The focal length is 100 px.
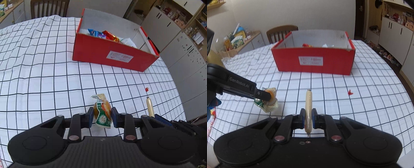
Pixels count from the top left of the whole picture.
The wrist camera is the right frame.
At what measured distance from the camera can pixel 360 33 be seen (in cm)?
236.8

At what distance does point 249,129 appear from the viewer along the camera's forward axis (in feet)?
0.192

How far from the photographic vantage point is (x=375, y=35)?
1837 mm

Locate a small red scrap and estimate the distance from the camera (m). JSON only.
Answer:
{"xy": [350, 92], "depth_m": 0.272}

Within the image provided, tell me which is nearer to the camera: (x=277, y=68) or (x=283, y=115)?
(x=283, y=115)

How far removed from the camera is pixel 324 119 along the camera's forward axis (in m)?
0.091

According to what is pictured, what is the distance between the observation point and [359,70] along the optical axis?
1.101 feet

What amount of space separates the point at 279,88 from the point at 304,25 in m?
1.062

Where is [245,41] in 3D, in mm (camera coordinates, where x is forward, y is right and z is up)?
(809, -706, 514)

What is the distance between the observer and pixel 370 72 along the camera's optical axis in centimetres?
32.4

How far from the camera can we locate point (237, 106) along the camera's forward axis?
10.88 inches

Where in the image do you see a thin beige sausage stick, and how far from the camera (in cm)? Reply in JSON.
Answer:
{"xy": [308, 110], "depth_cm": 12.9}

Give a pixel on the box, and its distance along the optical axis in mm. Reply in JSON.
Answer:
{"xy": [313, 61], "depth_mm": 304}

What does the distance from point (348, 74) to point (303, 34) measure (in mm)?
298

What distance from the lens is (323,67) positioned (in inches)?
12.52

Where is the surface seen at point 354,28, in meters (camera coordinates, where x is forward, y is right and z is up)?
(1.034, 0.632, 0.817)

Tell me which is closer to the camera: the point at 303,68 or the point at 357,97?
the point at 357,97

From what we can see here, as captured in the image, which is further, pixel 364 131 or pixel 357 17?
pixel 357 17

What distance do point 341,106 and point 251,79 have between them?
36.9 centimetres

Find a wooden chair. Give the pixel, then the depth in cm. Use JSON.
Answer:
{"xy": [282, 33], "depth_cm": 105.8}

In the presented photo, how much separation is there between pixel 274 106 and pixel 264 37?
1.264m
